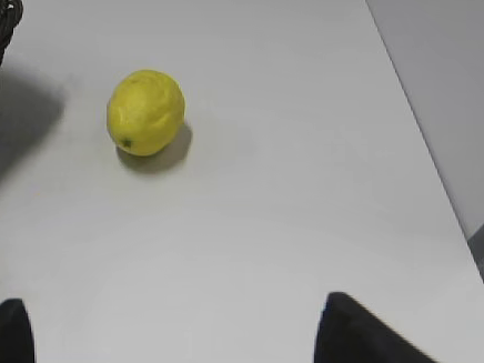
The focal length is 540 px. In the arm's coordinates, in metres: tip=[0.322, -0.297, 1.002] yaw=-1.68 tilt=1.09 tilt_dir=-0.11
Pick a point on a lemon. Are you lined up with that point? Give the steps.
Lemon: at (145, 104)
Going straight down, the gripper lands: below the image
Gap right in the image ≈ -0.018 m
Gap up in the image ≈ 0.276 m
Image right, in the arm's axes = (cos(yaw), sin(yaw)) = (cos(-1.68), sin(-1.68)) = (-0.109, -0.994)
Image up, in the arm's axes = (-sin(yaw), cos(yaw)) = (0.994, -0.109)
Move = gap right · image right + gap up · image up = -0.018 · (-0.109, -0.994) + 0.276 · (0.994, -0.109) = (0.276, -0.012) m
New position = tip + move = (0.322, -0.297) + (0.276, -0.012) = (0.598, -0.309) m
Length of the move = √(0.276² + (-0.012)²) = 0.276 m
Lined up (within 0.02 m)? 0.276 ≥ 0.02, so no
